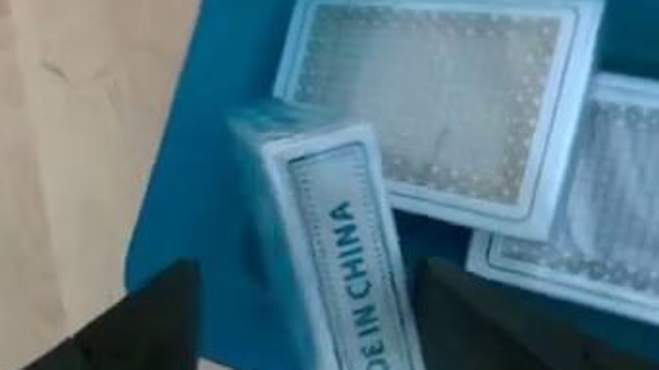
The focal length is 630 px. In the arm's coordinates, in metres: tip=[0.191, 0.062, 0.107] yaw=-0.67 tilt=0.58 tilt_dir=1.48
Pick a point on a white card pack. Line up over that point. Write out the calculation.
White card pack: at (338, 278)
Going straight down, the gripper lands at: (305, 281)
Error right in the image ≈ 0.005 m
Error up in the image ≈ 0.000 m
Image right, in the arm's axes = (cos(yaw), sin(yaw)) = (cos(-0.67), sin(-0.67)) = (0.784, -0.621)
Image up, in the arm's axes = (-sin(yaw), cos(yaw)) = (0.621, 0.784)
Move = error right × image right + error up × image up = 0.005 × (0.784, -0.621) + 0.000 × (0.621, 0.784) = (0.004, -0.003) m
New position = tip + move = (0.191, 0.062) + (0.004, -0.003) = (0.195, 0.059) m
Distance to move = √(0.004² + (-0.003)²) = 0.005 m
Lined up already (within 0.02 m)? 0.005 < 0.02, so yes
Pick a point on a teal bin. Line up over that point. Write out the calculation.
Teal bin: at (203, 211)
Going straight down, the gripper lands at: (305, 281)
Error right in the image ≈ -0.042 m
Error up in the image ≈ 0.016 m
Image right, in the arm's axes = (cos(yaw), sin(yaw)) = (cos(-0.67), sin(-0.67)) = (0.784, -0.621)
Image up, in the arm's axes = (-sin(yaw), cos(yaw)) = (0.621, 0.784)
Move = error right × image right + error up × image up = -0.042 × (0.784, -0.621) + 0.016 × (0.621, 0.784) = (-0.023, 0.039) m
New position = tip + move = (0.191, 0.062) + (-0.023, 0.039) = (0.168, 0.101) m
Distance to move = √((-0.023)² + 0.039²) = 0.045 m
Lined up already (within 0.02 m)? 0.045 ≥ 0.02, so no
